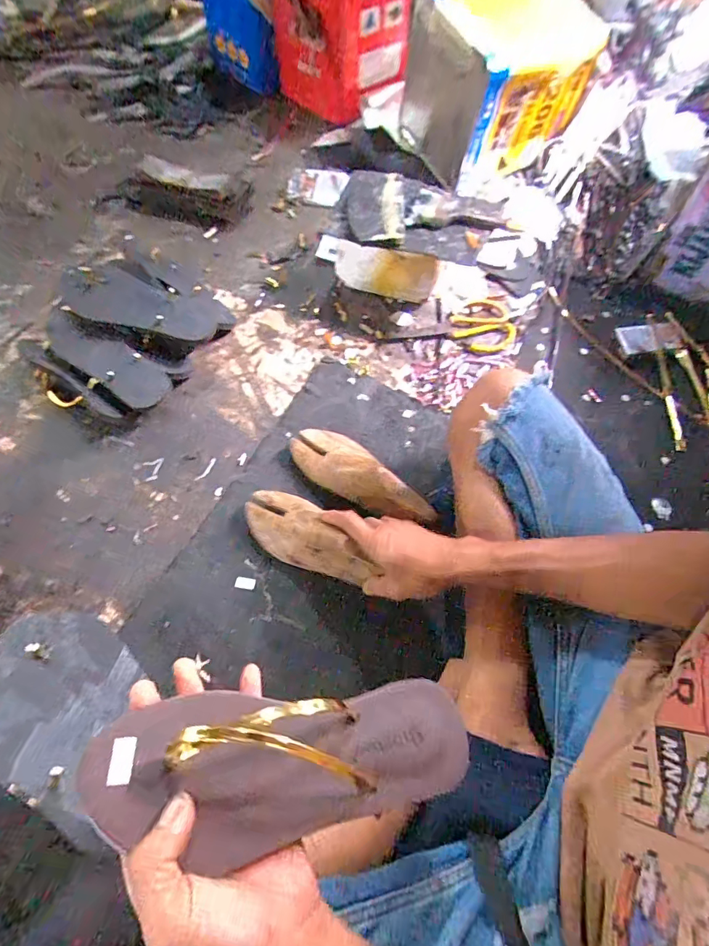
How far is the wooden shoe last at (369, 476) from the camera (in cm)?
60.7
